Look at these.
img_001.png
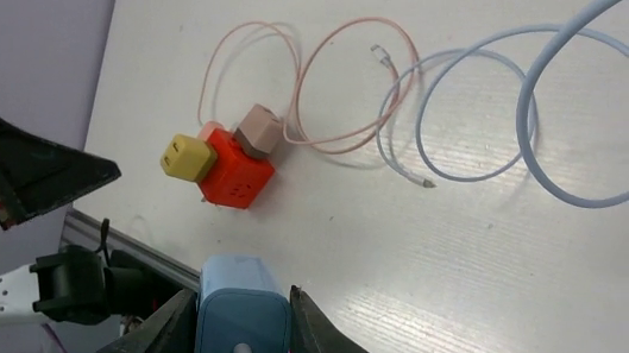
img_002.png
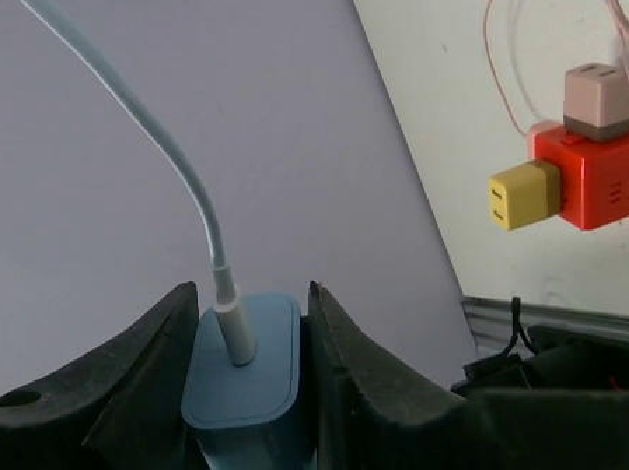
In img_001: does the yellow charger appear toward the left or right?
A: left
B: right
A: left
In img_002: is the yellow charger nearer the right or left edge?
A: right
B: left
A: right
